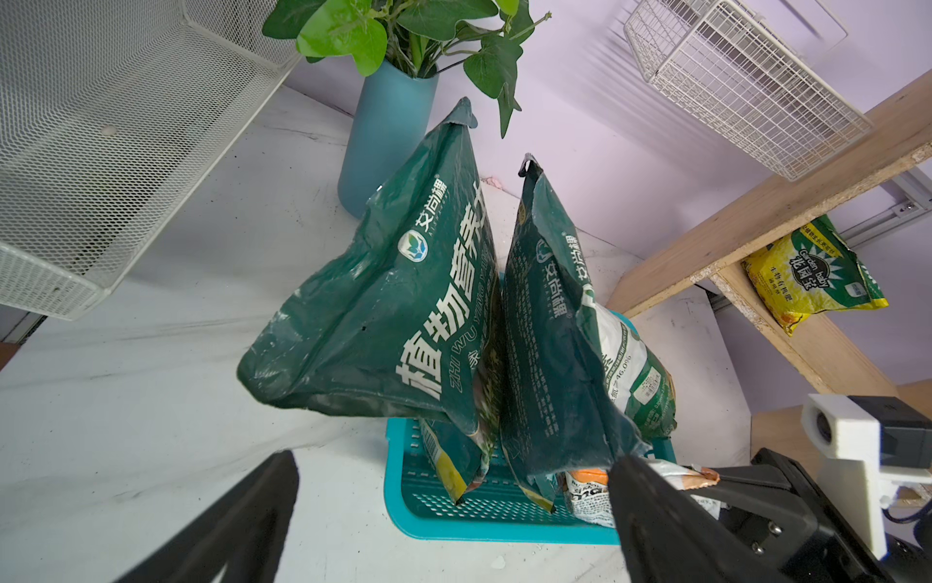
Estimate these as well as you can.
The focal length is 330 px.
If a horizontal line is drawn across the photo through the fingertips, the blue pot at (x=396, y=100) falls above it.
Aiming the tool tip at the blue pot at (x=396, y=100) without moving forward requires 6.9 centimeters left and 9.7 centimeters up.
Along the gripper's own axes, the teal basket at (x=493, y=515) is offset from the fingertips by 2.9 centimeters right, 21.6 centimeters down and 11.3 centimeters forward.
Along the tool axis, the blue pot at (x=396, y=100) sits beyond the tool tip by 33.1 centimeters.
